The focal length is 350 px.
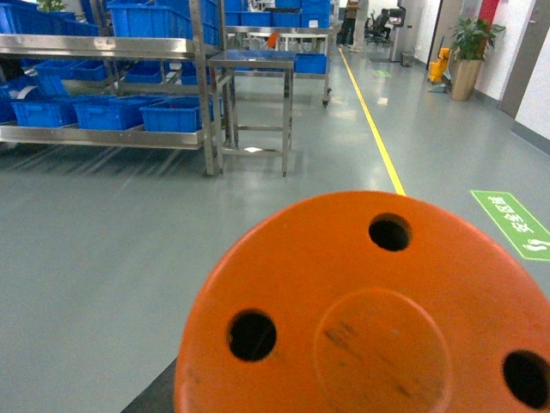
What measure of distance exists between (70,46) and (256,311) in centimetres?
247.5

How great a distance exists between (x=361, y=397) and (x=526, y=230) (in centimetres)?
240.4

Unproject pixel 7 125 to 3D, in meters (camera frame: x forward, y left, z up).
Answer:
(2.292, 1.836, 0.598)

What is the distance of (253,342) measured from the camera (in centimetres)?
7.8

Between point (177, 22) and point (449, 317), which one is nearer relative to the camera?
point (449, 317)

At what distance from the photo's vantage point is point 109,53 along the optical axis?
1.985 m

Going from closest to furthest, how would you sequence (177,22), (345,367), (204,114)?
(345,367) → (177,22) → (204,114)

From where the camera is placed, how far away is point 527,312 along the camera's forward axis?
0.069 m

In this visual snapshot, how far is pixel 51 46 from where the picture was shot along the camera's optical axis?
199.2cm

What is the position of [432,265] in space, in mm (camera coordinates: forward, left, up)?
(75, -33, -11)

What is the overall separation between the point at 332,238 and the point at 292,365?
0.029 m

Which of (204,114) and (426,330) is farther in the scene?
(204,114)

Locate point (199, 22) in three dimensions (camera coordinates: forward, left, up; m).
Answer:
(2.001, 0.479, 1.119)

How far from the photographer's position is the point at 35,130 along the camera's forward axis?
228.6cm

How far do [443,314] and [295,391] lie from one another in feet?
0.109

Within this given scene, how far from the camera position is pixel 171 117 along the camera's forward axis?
2.221 metres

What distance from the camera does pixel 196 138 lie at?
7.390 ft

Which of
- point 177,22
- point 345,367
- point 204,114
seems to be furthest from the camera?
point 204,114

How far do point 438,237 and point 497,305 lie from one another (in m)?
0.018

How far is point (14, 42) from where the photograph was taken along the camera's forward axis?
6.520 feet

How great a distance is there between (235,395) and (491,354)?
49 millimetres

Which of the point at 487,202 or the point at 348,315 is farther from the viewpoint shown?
the point at 487,202

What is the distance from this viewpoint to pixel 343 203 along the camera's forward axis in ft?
0.281
